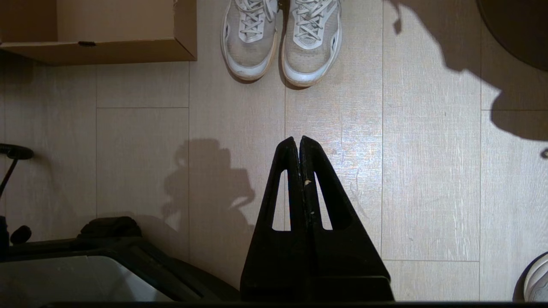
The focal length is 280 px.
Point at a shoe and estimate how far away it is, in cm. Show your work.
Position in the image: (248, 34)
Opposite edges: (221, 38), (276, 40)
Span in the image = √((276 − 221)² + (40 − 38)²) = 55 px
Physical span ≈ 10.9 cm
Depth = focal length × physical span ÷ span in the image = 280 × 10.9 ÷ 55 = 55.5 cm
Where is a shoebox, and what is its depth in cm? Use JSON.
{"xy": [63, 32], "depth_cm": 59.2}
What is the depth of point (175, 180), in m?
0.59
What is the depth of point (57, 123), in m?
0.60
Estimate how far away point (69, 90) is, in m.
0.60
